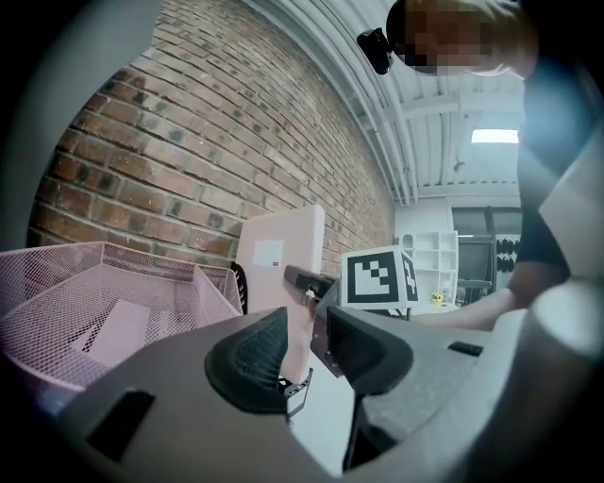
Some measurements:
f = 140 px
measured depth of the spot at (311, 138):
62.9 cm
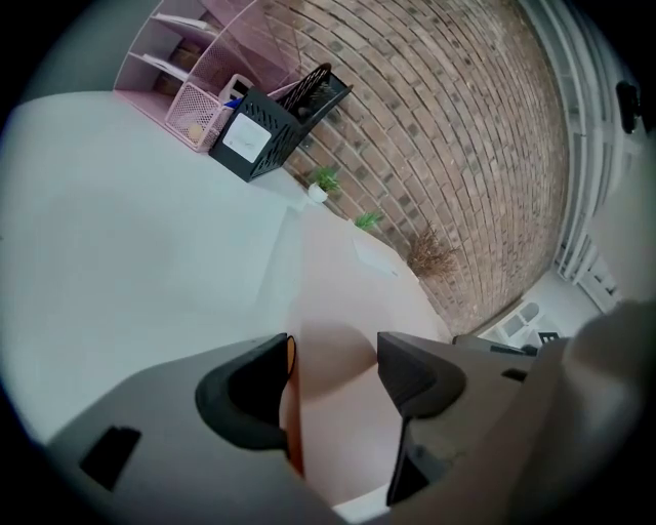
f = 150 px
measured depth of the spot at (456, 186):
49.4 cm
